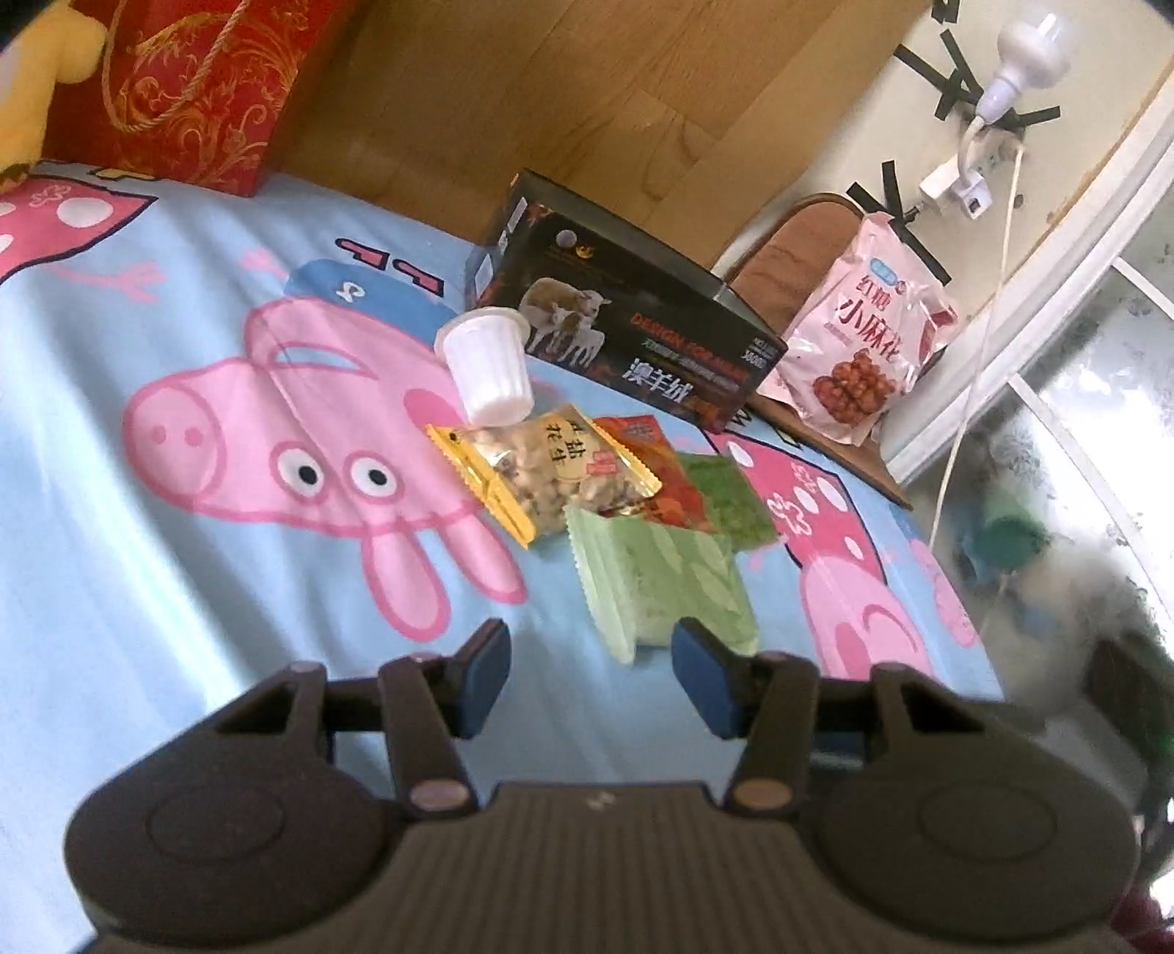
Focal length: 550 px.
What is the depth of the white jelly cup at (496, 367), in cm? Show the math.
True size ≈ 3.5 cm
Opposite edges: (448, 369), (527, 366)
Apparent size = sqrt((527 - 448)^2 + (369 - 366)^2) = 79 px
Distance from the camera = focal length * true size / apparent size = 550 * 3.5 / 79 = 24.4 cm
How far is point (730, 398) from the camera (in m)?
0.369
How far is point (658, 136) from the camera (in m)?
0.393
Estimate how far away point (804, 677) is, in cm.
8.8
